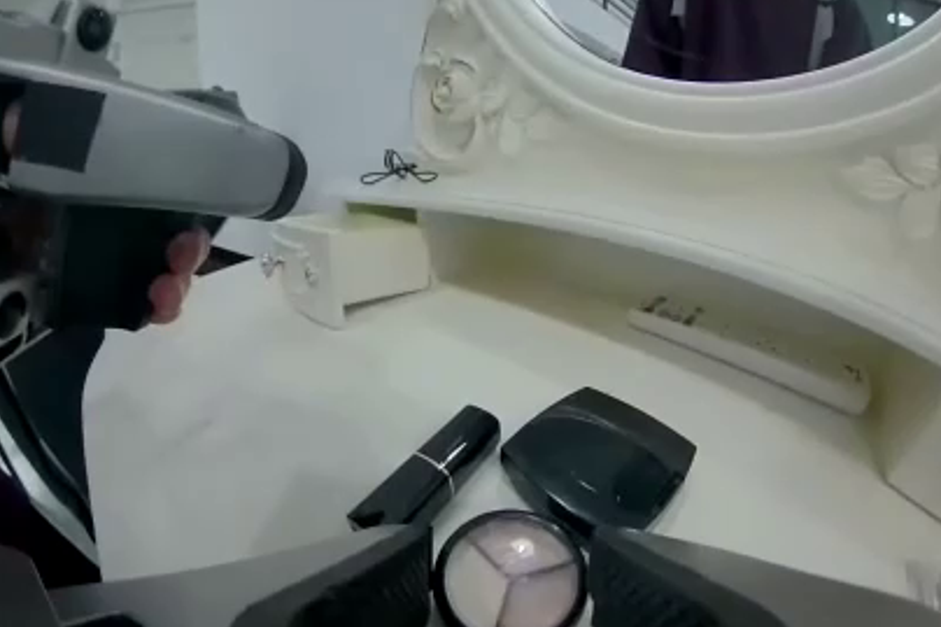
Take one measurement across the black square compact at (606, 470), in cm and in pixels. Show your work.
Real span: about 6.7 cm
Endpoints: (527, 423), (665, 506)
Span in pixels = sqrt((665 - 527)^2 + (506 - 423)^2) = 161 px
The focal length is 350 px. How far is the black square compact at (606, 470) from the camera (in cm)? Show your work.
Depth = focal length * real span / span in pixels = 350 * 6.7 / 161 = 14.6 cm
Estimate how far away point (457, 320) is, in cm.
28.0
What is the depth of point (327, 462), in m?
0.158
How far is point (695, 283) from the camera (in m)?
0.269
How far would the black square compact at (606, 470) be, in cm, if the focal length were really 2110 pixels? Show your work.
Depth = focal length * real span / span in pixels = 2110 * 6.7 / 161 = 87.8 cm
